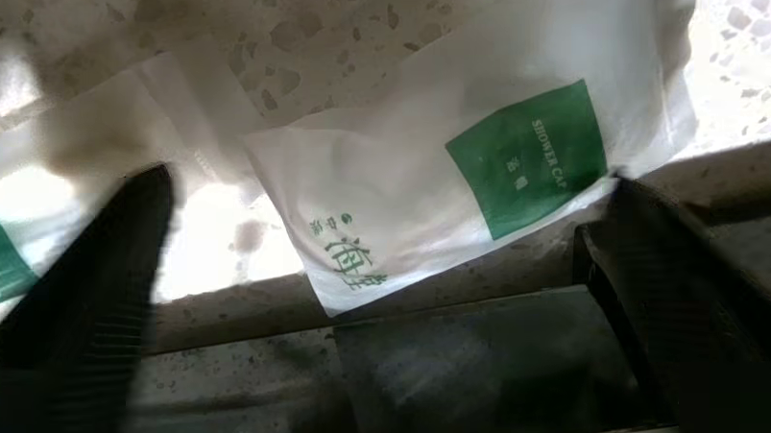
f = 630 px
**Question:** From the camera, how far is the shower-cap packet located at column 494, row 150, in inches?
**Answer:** 4.7 inches

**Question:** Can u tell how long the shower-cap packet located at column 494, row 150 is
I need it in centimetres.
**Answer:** 8.9 centimetres

